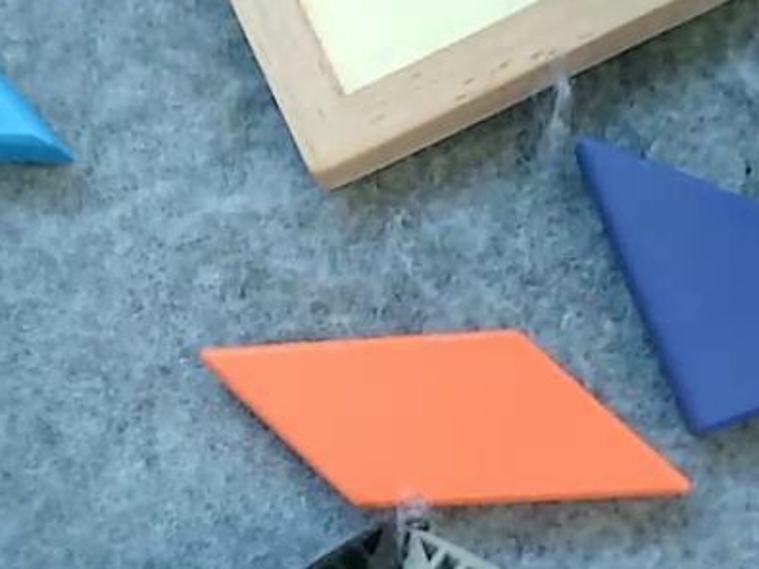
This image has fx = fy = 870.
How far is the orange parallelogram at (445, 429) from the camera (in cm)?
12.6
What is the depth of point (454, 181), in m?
0.138
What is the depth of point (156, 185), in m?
0.142
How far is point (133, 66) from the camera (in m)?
0.144
